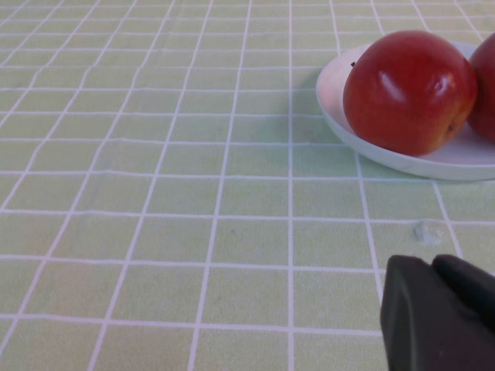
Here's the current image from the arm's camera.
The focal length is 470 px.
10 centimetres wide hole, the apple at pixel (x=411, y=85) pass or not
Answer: Yep.
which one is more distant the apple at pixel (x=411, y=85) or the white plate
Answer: The white plate.
